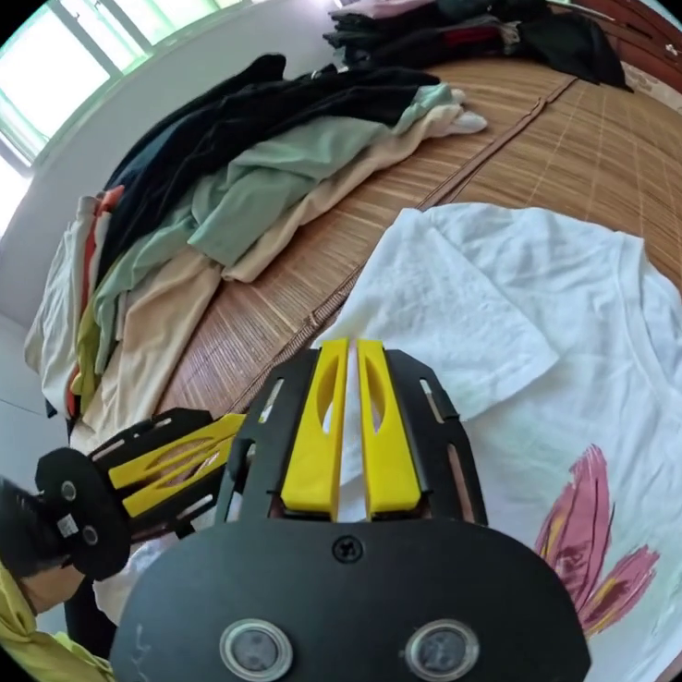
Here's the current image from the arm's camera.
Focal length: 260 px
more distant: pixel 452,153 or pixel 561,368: pixel 452,153
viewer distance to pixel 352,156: 26.7 centimetres
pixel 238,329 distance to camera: 25.9 centimetres
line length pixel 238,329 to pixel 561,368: 28.5 centimetres
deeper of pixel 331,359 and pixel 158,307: pixel 158,307
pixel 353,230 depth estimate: 25.4 centimetres
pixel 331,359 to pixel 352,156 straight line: 28.1 centimetres
